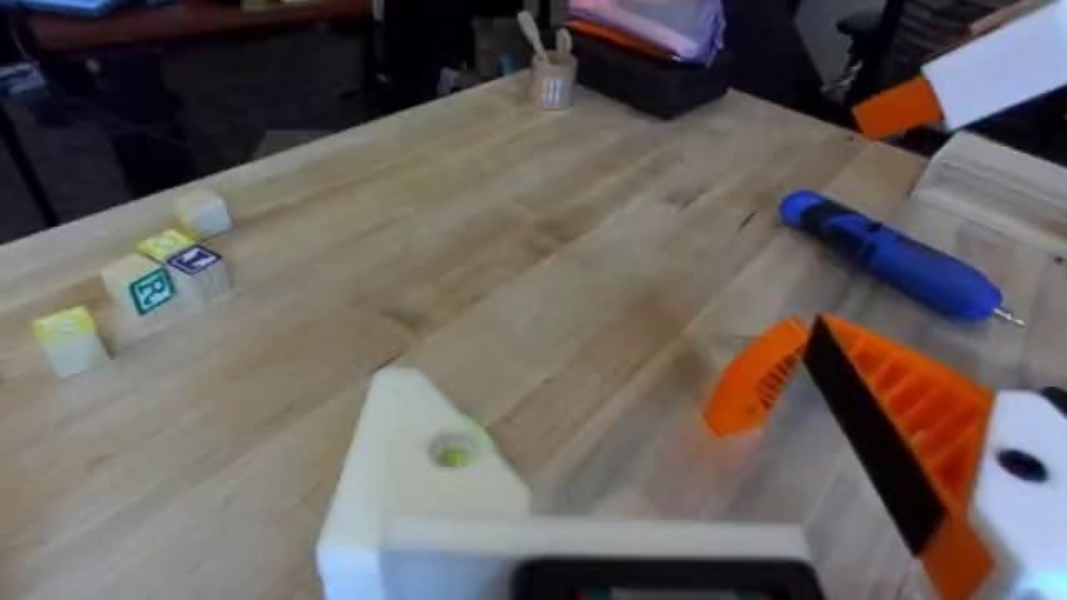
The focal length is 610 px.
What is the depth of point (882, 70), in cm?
156.7
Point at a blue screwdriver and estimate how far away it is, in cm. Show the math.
Pixel: (936, 277)
Endpoints: (890, 286), (913, 240)
Apparent size = √((913 - 890)² + (286 - 240)²) = 51 px
True size ≈ 4.5 cm
Distance = focal length · true size / apparent size = 610 · 4.5 / 51 = 53.8 cm
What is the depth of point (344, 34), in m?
3.18
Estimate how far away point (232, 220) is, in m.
0.53
